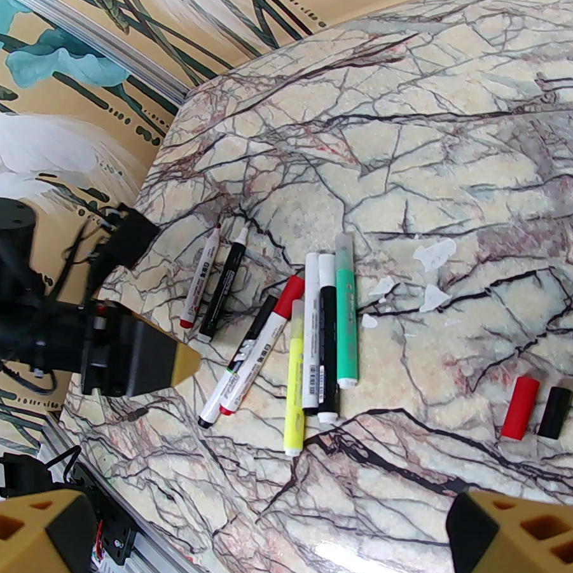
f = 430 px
Q: From the camera's perspective, should a hand pushing the red cap at (521,409) sideways away from the gripper start on its right or left side?
A: left
Q: To get the red cap at (521,409) closer to the gripper, should someone slide it right or left in the camera image?
A: left
